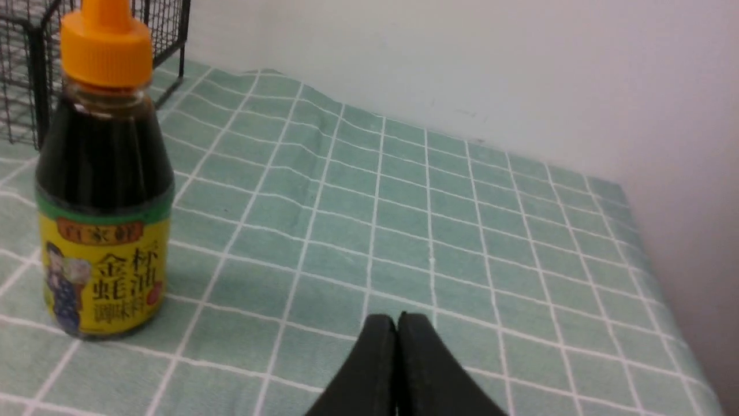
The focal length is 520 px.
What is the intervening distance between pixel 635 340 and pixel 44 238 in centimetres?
38.9

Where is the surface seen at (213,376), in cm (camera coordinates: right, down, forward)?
(-8.4, 8.1, 26.7)

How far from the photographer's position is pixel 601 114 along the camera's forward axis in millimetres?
563

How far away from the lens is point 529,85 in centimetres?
55.0

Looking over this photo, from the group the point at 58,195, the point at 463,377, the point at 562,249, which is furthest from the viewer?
the point at 562,249

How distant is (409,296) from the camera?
357 mm

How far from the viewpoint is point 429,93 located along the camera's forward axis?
0.561m

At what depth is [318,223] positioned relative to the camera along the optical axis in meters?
0.392

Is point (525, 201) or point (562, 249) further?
point (525, 201)

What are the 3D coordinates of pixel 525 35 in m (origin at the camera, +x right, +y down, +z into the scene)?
(0.143, -0.180, 0.520)

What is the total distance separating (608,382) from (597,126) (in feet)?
1.021

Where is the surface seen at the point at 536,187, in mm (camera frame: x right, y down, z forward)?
(164, -32, 550)

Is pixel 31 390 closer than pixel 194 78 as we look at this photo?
Yes

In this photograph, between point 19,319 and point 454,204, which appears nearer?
point 19,319

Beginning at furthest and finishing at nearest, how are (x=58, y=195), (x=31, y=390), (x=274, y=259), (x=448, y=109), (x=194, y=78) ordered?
(x=448, y=109)
(x=194, y=78)
(x=274, y=259)
(x=31, y=390)
(x=58, y=195)

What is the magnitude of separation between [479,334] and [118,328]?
21.7cm

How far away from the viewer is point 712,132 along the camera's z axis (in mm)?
561

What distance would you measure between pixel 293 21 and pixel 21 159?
0.279 metres

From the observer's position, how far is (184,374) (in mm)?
262

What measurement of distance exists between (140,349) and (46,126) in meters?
0.135

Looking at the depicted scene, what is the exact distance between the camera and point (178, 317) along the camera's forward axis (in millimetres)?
288

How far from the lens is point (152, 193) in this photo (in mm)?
227

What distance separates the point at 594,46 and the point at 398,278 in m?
0.329
